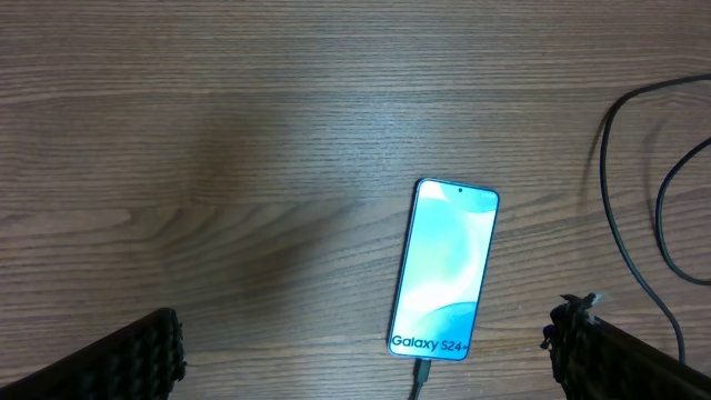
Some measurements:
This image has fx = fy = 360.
1. The phone length?
Around 0.158 m
2. How wide does the phone measure?
Around 0.074 m
3. Range to the phone?
Around 0.310 m
